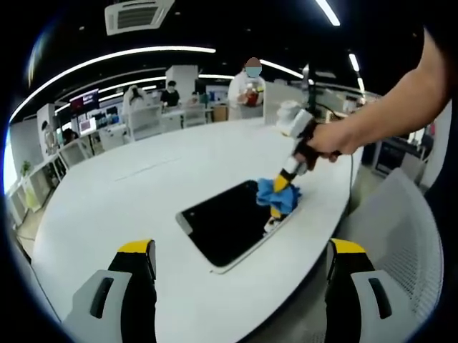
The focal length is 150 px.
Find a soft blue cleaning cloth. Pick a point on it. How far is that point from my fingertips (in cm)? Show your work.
Where the fingertips would meet: at (234, 232), depth ≈ 12.4 cm
Soft blue cleaning cloth: at (283, 200), depth ≈ 31.4 cm
Forward = object depth − fingertip depth = 31.4 − 12.4 = 19.0 cm
Right of the fingertips ≈ 10.1 cm
Down from the fingertips ≈ 0.6 cm
Distance = √(forward² + right² + down²) = √(19.0² + 10.1² + 0.6²) = 21.5 cm
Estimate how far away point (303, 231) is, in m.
0.260
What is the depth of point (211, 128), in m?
1.106
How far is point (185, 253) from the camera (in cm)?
22.1
